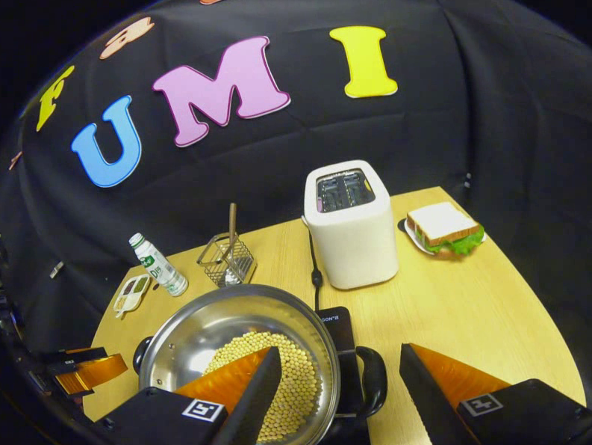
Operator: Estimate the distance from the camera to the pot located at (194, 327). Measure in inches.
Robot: About 11.9 in.
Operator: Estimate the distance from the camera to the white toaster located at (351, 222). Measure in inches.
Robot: About 12.2 in.
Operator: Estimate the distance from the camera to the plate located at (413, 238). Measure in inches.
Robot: About 16.6 in.
